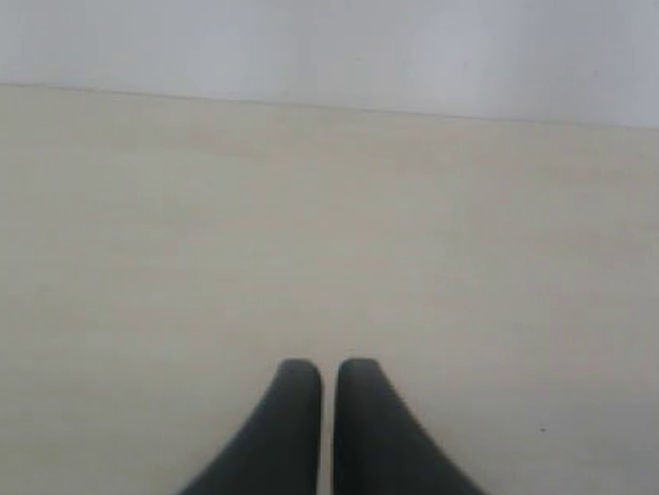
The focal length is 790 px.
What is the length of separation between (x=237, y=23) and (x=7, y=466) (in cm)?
40.8

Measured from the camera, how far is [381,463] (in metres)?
0.085

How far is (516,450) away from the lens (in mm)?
369

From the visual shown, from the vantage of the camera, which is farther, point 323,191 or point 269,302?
point 323,191

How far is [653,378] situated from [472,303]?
0.104 meters

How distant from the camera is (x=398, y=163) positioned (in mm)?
612

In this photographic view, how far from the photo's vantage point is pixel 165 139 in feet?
2.010

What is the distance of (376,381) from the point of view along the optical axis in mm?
106

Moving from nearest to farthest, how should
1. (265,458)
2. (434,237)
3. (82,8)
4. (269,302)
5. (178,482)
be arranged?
(265,458) < (178,482) < (269,302) < (434,237) < (82,8)

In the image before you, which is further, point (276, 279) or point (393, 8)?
point (393, 8)

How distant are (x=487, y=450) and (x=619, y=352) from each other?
116 millimetres

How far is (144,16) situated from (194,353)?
338 millimetres

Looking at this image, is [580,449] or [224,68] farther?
[224,68]

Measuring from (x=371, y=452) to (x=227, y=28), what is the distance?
596mm

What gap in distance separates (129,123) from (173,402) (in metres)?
0.318

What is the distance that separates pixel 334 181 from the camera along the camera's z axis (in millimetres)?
577

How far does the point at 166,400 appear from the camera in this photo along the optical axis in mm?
380

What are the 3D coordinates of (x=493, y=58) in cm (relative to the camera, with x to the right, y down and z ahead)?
(13.8, -15.9, 66.4)

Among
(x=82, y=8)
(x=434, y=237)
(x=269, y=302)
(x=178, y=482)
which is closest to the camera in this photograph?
(x=178, y=482)

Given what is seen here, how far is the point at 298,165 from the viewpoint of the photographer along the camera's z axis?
0.594 m

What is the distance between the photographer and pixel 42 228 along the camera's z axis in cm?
49.6

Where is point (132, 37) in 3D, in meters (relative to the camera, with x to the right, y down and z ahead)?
(-0.159, -0.170, 0.645)

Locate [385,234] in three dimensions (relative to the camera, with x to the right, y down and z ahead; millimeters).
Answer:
(37, -9, 521)
